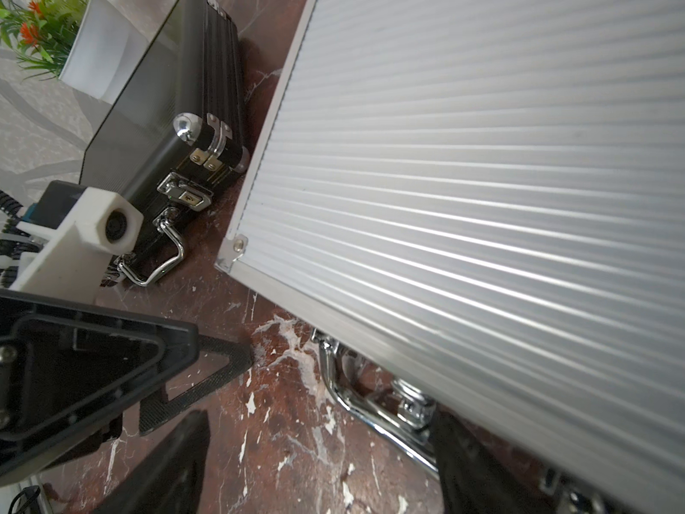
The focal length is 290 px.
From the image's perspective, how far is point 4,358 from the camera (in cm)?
9.7

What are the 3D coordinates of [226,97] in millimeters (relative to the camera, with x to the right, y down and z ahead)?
(-105, -133, 250)

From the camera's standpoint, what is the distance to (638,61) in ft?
0.242

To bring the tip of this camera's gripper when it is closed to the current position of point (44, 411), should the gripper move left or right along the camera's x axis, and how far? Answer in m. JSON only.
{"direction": "left", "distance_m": 0.111}

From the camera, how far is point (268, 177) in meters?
0.141

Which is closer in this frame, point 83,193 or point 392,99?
point 392,99

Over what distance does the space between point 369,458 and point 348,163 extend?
130 mm

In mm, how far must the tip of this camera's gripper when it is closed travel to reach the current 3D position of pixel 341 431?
70

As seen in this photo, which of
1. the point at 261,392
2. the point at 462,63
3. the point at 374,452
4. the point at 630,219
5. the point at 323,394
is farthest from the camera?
the point at 261,392

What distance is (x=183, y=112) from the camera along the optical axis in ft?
0.686

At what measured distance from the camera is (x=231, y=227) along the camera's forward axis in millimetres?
148

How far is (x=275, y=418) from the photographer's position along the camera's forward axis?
180 mm

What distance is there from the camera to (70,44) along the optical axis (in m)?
0.369

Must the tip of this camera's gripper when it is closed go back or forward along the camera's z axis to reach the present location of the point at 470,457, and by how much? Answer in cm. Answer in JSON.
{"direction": "back", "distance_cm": 2.0}

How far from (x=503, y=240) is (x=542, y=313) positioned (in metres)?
0.019

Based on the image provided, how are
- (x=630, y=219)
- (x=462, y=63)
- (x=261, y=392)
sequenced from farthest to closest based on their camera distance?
(x=261, y=392) → (x=462, y=63) → (x=630, y=219)

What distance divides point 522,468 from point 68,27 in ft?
2.054

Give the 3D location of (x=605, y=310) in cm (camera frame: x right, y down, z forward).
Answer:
(5.7, 1.1, 6.8)

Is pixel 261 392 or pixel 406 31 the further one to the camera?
pixel 261 392

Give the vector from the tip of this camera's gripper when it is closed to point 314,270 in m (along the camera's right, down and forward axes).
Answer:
(-0.003, -0.046, 0.018)

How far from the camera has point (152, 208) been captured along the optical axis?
255 millimetres

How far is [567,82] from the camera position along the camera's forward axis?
80mm

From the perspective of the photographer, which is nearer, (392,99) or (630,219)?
(630,219)

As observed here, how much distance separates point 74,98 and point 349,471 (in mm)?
867

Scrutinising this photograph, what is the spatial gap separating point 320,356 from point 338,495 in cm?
6.4

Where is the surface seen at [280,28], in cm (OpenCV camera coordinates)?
(-6.3, -21.3, 28.4)

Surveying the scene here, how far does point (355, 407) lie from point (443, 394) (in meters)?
0.080
